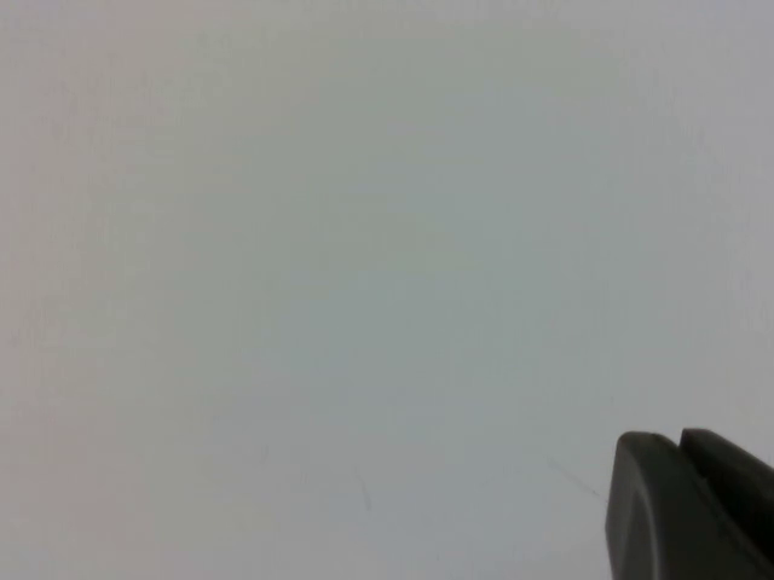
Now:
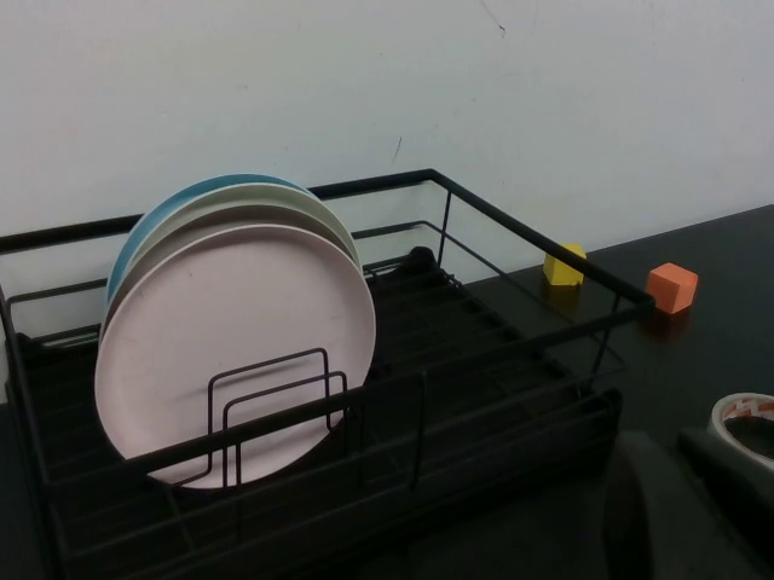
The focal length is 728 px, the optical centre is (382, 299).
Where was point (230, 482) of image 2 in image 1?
out of view
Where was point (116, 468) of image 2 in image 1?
out of view
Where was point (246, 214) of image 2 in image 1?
out of view
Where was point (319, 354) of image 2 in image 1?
out of view
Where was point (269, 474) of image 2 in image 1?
out of view
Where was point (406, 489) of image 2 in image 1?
out of view
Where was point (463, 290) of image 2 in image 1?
out of view
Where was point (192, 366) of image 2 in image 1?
out of view
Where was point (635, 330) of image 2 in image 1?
out of view
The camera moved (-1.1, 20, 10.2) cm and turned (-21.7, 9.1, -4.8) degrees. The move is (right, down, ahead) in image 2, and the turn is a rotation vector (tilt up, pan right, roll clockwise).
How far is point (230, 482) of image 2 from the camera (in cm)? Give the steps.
Same point in image 1: out of view, so can't triangulate
Depth by eye ≈ 51.3 cm
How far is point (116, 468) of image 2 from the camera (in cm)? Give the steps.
Same point in image 1: out of view, so can't triangulate
Depth by eye ≈ 37.6 cm
